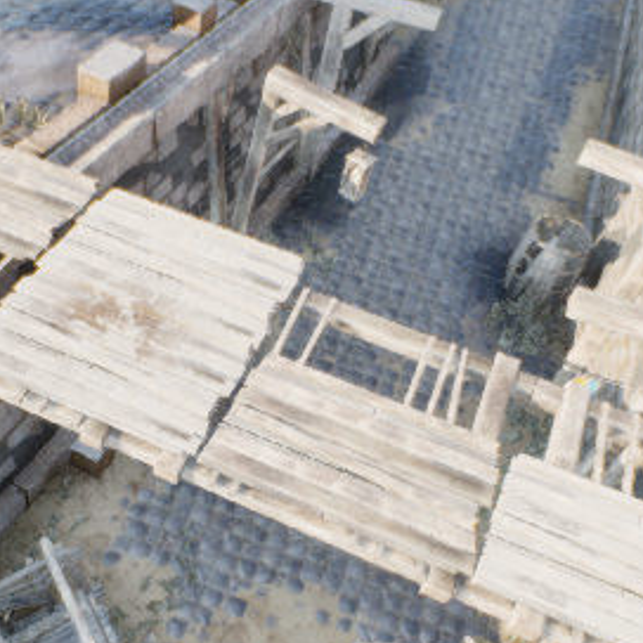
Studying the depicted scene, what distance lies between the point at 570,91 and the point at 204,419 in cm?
1351

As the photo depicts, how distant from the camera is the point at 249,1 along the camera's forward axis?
10.9 meters

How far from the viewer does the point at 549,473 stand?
5905 millimetres

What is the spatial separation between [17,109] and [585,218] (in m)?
10.0

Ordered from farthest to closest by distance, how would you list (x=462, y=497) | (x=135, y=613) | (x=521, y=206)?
(x=521, y=206) > (x=135, y=613) > (x=462, y=497)

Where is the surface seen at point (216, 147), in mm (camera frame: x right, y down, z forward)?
(-1484, -2241, 10577)

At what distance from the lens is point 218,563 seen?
28.0ft

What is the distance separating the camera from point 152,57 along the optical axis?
929 cm

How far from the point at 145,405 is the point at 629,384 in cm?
635

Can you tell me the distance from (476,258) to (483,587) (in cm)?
897

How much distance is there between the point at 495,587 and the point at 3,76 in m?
7.55

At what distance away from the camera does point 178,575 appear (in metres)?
8.31

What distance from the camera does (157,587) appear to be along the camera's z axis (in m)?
8.14

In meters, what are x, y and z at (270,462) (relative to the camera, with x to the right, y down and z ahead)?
(-0.39, 1.06, 5.47)

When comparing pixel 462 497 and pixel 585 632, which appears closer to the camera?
pixel 585 632

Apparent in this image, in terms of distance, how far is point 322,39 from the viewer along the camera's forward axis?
13.3 metres

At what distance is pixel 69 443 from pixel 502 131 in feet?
35.0

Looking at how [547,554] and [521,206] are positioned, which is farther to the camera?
[521,206]

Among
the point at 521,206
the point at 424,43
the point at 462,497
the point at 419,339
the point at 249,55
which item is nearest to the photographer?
the point at 462,497

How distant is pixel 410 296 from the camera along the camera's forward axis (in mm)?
12568

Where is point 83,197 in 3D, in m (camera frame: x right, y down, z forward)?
(-2.25, -1.12, 7.12)

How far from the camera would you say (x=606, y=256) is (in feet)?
41.6

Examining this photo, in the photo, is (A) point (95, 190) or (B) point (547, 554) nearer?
(B) point (547, 554)
